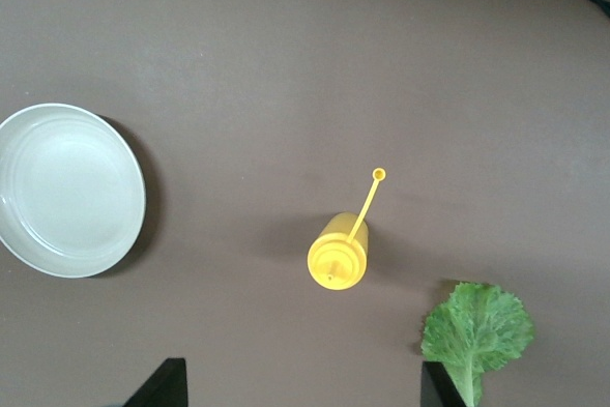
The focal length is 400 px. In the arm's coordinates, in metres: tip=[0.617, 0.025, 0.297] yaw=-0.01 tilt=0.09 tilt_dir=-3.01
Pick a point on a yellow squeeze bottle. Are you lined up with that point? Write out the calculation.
Yellow squeeze bottle: at (339, 253)
Where the gripper would land: (334, 277)
Offset right in the picture ~ 0.003 m
Offset up in the picture ~ 0.018 m
Picture right, in the arm's axes = (cos(yaw), sin(yaw)) = (cos(-0.01), sin(-0.01)) = (1.000, -0.010)
Picture up, in the arm's axes = (-sin(yaw), cos(yaw)) = (0.010, 1.000)
Move = offset right * picture right + offset up * picture up = 0.003 * (1.000, -0.010) + 0.018 * (0.010, 1.000) = (0.003, 0.018) m
Target = tip + move = (0.617, 0.025) + (0.003, 0.018) = (0.620, 0.043) m
Length of the move = sqrt(0.003**2 + 0.018**2) = 0.018 m
Lined up (within 0.02 m)? 0.018 < 0.02, so yes
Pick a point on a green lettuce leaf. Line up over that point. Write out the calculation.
Green lettuce leaf: at (480, 330)
Where the gripper would land: (334, 277)
Offset right in the picture ~ 0.150 m
Offset up in the picture ~ -0.097 m
Picture right, in the arm's axes = (cos(yaw), sin(yaw)) = (cos(-0.01), sin(-0.01)) = (1.000, -0.010)
Picture up, in the arm's axes = (-sin(yaw), cos(yaw)) = (0.010, 1.000)
Move = offset right * picture right + offset up * picture up = 0.150 * (1.000, -0.010) + (-0.097) * (0.010, 1.000) = (0.149, -0.099) m
Target = tip + move = (0.617, 0.025) + (0.149, -0.099) = (0.766, -0.074) m
Length of the move = sqrt(0.149**2 + (-0.099)**2) = 0.179 m
Already lined up (within 0.02 m)? 0.179 >= 0.02, so no
